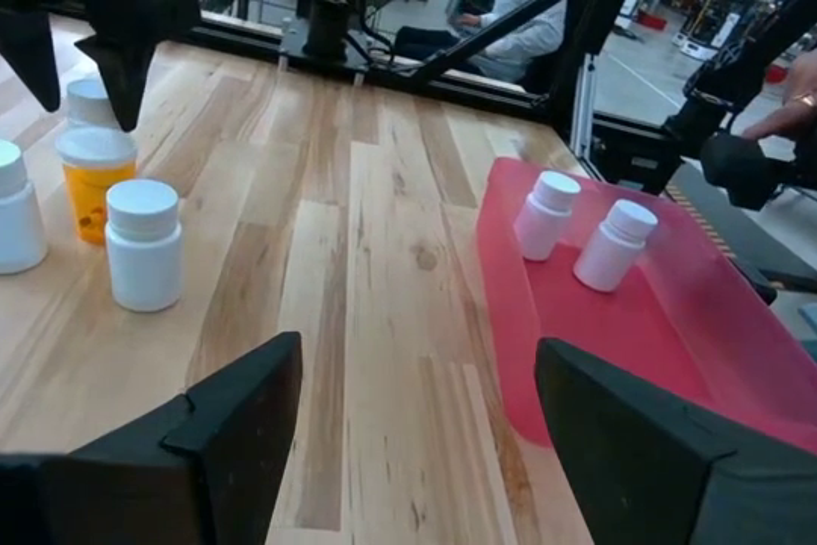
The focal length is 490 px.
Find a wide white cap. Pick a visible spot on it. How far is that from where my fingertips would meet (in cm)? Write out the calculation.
Where the fingertips would meet: at (427, 362), depth ≈ 11.0 cm
Wide white cap: at (631, 218), depth ≈ 38.9 cm
Ahead = object depth - fingertip depth = 38.9 - 11.0 = 27.9 cm
Right of the fingertips ≈ 18.9 cm
Down from the fingertips ≈ -6.5 cm
Total distance = sqrt(ahead^2 + right^2 + down^2) = sqrt(27.9^2 + 18.9^2 + (-6.5)^2) = 34.3 cm
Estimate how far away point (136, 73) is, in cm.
33.3
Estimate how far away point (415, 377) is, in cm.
30.6
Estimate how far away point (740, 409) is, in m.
0.334
